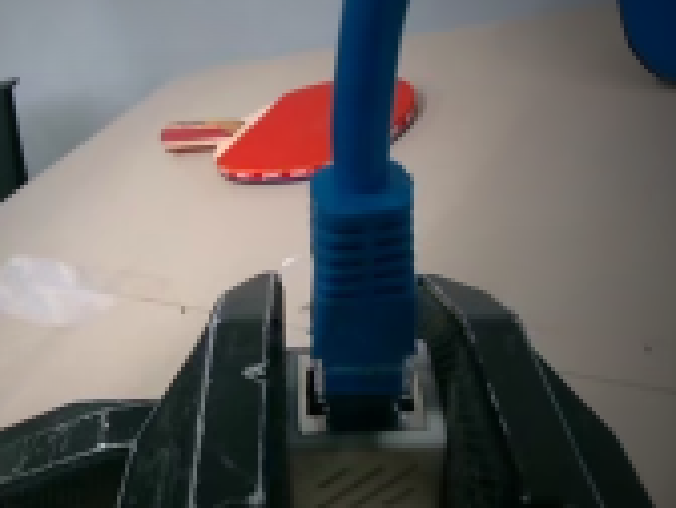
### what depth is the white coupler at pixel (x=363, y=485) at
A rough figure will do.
about 80 millimetres

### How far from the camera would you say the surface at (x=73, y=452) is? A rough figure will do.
about 107 millimetres

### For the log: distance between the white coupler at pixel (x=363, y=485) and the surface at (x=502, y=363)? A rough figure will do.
about 23 millimetres

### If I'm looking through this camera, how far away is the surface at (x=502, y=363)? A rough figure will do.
about 71 millimetres

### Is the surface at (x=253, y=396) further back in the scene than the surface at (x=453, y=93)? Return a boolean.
false

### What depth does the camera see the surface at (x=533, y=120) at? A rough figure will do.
about 397 millimetres

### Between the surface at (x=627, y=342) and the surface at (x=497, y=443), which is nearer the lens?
the surface at (x=497, y=443)

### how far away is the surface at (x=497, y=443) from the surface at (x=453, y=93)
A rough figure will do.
about 439 millimetres

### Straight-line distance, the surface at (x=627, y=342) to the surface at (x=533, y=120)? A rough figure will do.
about 190 millimetres

